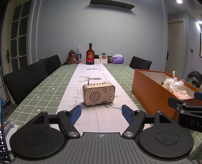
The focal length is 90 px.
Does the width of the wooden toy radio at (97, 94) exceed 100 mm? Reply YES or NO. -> NO
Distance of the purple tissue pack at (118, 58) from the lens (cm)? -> 119.7 cm
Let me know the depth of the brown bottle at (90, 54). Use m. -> 1.043 m
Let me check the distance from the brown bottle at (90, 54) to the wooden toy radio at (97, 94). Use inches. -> 32.0 in
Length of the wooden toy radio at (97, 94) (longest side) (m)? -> 0.119 m
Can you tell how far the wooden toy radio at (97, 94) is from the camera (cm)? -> 33.1 cm
